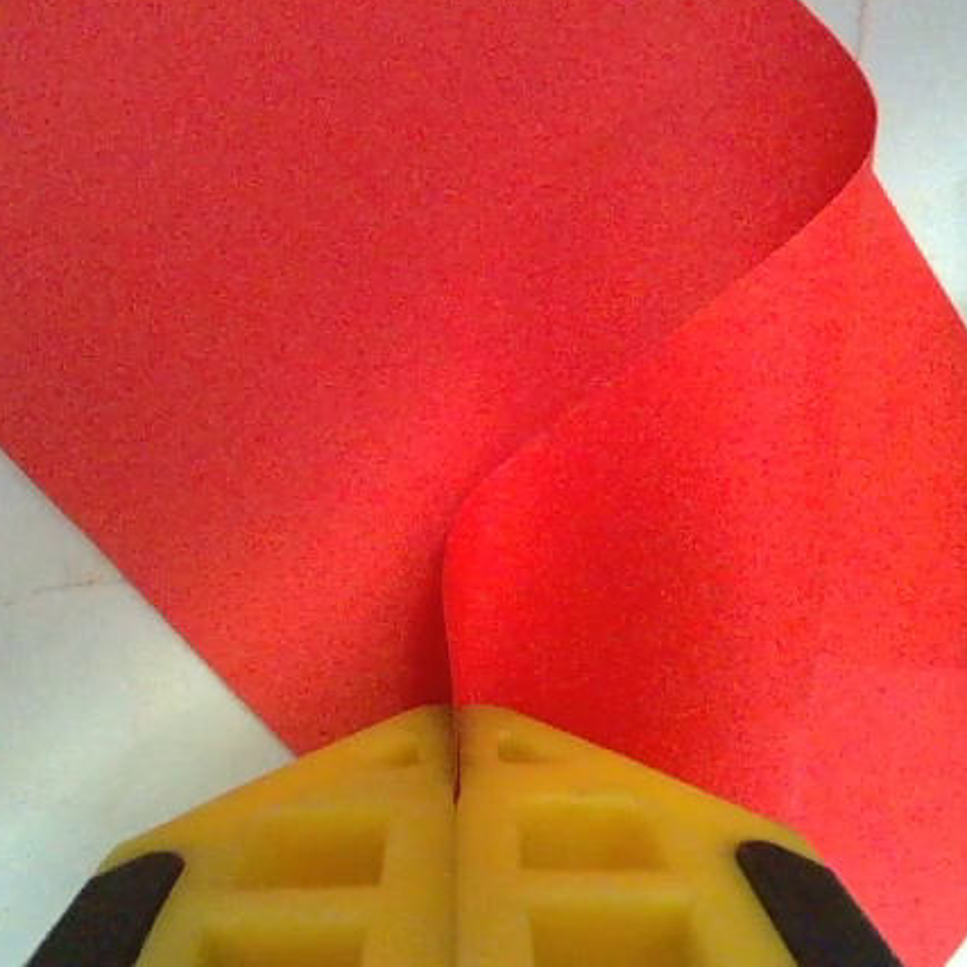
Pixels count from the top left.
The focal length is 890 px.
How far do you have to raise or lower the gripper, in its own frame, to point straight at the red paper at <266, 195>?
5.3 cm up
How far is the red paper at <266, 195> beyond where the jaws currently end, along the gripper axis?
around 2.4 cm
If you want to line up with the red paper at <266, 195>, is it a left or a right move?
left
